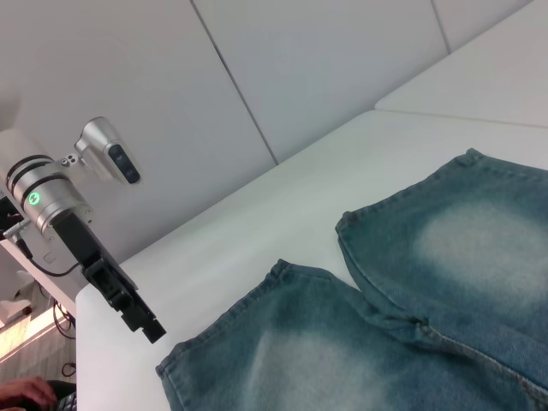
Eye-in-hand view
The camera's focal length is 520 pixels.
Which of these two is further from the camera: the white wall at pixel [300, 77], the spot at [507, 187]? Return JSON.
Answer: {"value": "white wall at pixel [300, 77]"}
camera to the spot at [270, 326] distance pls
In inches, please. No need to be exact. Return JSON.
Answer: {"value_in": 20}
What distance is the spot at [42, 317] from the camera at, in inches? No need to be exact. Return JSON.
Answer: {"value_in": 112}
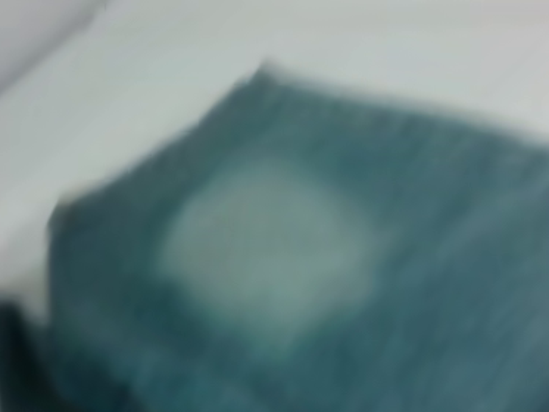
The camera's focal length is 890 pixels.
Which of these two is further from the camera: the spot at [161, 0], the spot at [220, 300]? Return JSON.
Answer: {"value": "spot at [161, 0]"}
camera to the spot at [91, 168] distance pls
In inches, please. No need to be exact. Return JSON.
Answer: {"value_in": 25}
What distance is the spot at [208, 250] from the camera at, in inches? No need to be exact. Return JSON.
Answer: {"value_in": 19}
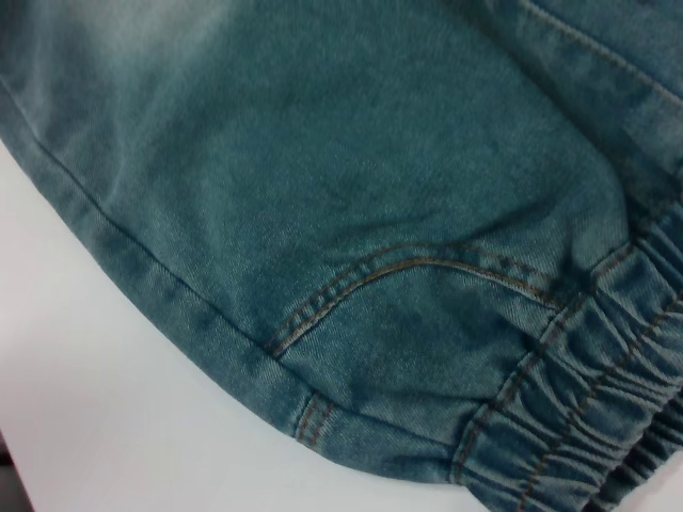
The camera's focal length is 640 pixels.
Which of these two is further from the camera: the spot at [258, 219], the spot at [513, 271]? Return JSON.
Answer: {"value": "spot at [258, 219]"}
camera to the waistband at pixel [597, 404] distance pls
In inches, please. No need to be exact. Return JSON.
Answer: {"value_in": 9}
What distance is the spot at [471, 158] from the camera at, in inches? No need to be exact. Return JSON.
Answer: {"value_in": 10}
